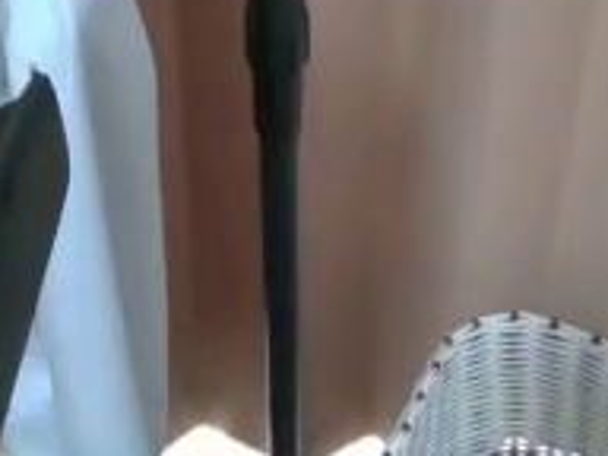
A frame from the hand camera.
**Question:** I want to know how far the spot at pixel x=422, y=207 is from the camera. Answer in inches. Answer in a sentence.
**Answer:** The range from the camera to the spot at pixel x=422, y=207 is 37.7 inches.

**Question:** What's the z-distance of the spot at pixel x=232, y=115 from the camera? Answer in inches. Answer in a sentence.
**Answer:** The spot at pixel x=232, y=115 is at a depth of 33.8 inches.

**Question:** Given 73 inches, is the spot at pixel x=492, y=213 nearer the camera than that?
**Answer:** yes

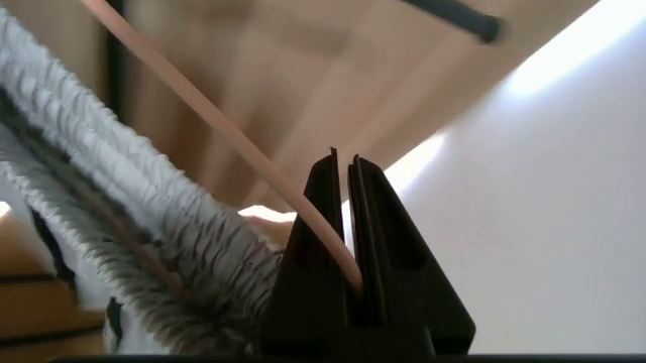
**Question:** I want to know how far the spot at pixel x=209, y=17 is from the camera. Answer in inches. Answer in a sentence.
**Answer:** The range from the camera to the spot at pixel x=209, y=17 is 19.5 inches.

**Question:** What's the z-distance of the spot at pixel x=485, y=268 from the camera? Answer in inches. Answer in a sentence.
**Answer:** The spot at pixel x=485, y=268 is at a depth of 30.5 inches.

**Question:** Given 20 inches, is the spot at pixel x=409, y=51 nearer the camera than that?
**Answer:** no

